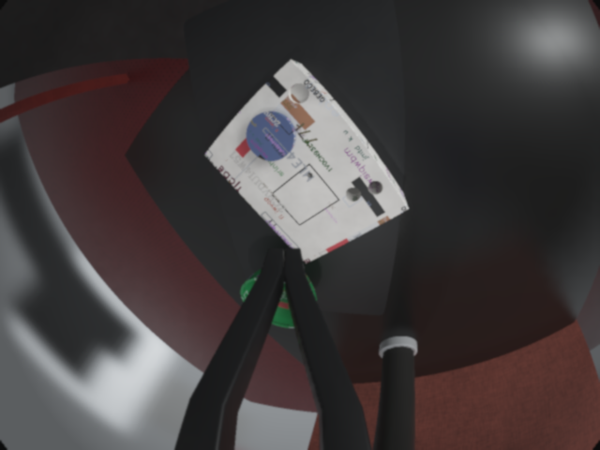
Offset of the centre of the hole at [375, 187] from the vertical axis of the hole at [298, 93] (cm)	12.6
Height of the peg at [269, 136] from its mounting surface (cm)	0.7
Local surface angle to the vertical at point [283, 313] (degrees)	19
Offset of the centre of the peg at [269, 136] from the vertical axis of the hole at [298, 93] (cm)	5.5
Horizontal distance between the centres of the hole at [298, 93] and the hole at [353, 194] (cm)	12.2
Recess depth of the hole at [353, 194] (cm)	2.0
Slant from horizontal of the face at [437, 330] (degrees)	0
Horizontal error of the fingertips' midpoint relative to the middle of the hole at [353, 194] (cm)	3.9
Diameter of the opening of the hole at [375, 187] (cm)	1.6
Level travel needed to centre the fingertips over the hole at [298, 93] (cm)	8.7
